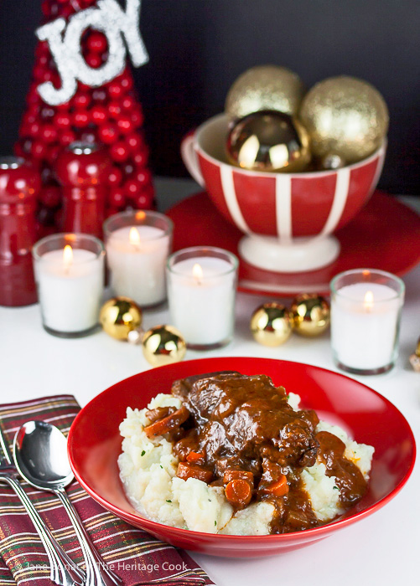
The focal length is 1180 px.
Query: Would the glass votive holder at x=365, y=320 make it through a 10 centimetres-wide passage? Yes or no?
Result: yes
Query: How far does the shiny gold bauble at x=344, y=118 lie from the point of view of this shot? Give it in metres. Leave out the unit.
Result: 0.899
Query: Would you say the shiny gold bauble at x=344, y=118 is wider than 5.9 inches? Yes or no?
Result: no
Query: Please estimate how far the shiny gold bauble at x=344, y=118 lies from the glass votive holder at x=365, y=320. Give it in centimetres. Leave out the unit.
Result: 17.3
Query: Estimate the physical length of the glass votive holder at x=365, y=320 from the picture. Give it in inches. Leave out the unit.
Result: 2.9
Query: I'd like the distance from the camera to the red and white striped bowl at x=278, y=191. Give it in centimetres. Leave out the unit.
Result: 88.5
